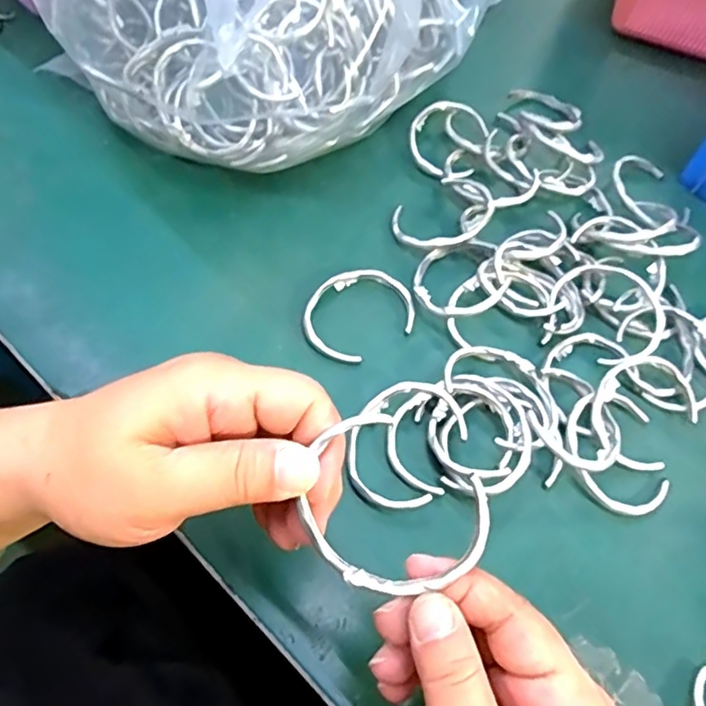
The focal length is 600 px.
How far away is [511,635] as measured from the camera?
0.201 metres

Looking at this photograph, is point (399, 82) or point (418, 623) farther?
point (399, 82)

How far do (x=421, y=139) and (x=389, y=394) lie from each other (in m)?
0.221

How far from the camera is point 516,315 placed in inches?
14.23

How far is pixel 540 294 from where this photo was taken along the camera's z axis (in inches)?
14.67

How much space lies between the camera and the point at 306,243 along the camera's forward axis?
0.381 m

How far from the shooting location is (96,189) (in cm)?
38.7

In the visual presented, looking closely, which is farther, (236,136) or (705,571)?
(236,136)

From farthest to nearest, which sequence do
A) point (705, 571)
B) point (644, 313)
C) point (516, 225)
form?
point (516, 225), point (644, 313), point (705, 571)

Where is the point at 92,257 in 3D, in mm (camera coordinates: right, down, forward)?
(-156, -57, 361)

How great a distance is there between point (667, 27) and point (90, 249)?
0.494 meters

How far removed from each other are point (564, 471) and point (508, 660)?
0.141m

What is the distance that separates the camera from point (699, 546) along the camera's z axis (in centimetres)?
31.1

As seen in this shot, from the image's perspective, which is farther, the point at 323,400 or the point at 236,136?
the point at 236,136

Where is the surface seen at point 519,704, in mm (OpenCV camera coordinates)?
(55, 116, 198)

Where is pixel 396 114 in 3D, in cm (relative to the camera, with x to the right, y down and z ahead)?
(3.2, -17.6, 44.5)

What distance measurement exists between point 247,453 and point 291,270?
192 mm

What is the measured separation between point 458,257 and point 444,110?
0.437 ft

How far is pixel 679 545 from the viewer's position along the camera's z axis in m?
0.310

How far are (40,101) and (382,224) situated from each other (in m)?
0.247

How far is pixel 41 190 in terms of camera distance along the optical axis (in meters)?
0.379

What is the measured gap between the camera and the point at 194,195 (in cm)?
39.8

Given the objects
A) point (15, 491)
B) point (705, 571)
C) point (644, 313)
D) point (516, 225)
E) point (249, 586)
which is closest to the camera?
point (15, 491)
